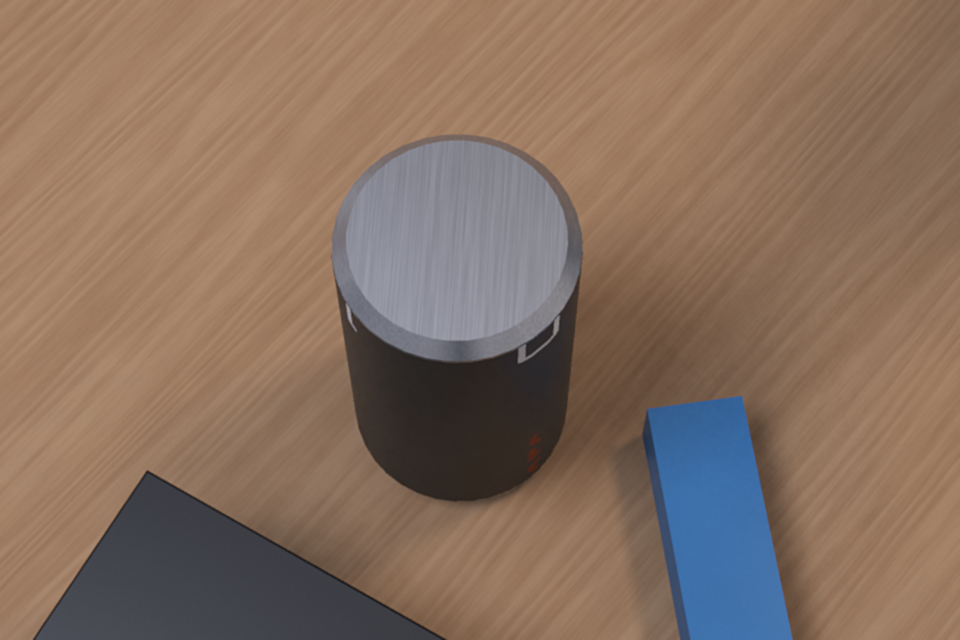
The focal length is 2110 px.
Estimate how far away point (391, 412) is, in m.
0.592
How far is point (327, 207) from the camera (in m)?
0.691
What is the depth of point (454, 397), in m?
0.565
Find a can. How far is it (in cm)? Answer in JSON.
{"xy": [458, 313], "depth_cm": 54.3}
